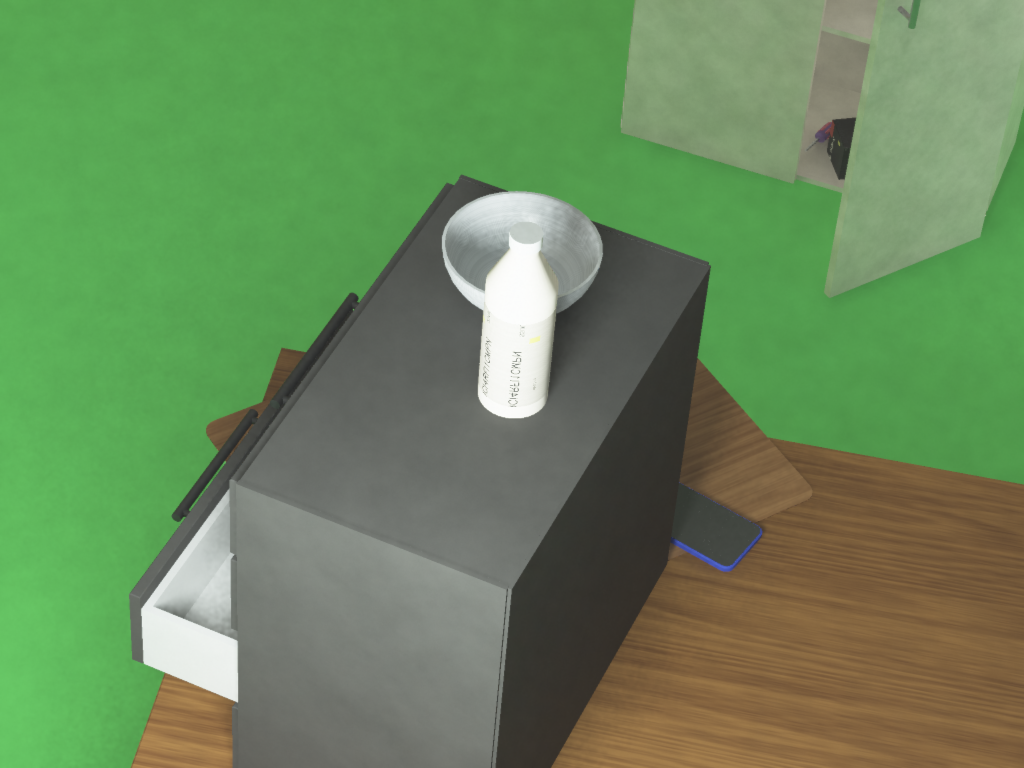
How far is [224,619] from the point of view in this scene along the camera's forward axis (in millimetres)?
3038

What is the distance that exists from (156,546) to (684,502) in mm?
1022

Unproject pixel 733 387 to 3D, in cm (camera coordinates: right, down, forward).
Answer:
(32.0, 0.5, 437.6)

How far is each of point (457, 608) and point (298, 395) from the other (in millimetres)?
267

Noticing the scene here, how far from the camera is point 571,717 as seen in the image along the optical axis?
3.09 m

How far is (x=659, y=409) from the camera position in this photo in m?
2.97

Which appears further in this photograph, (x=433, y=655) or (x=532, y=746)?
(x=532, y=746)

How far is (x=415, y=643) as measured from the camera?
2.77 meters

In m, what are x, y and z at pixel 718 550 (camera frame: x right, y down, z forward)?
(0.224, 0.181, 3.290)

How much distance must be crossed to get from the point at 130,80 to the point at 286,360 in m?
1.42

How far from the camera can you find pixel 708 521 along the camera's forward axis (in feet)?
10.89

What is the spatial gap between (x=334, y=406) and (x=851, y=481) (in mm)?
805

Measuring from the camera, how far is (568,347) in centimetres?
287.1

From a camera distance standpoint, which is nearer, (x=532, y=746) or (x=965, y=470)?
(x=532, y=746)

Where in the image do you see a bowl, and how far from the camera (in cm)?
[488, 241], 293.8 cm

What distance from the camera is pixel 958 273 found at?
180.01 inches

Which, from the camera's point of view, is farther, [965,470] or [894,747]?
[965,470]

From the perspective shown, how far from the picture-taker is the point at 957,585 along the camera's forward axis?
129.46 inches
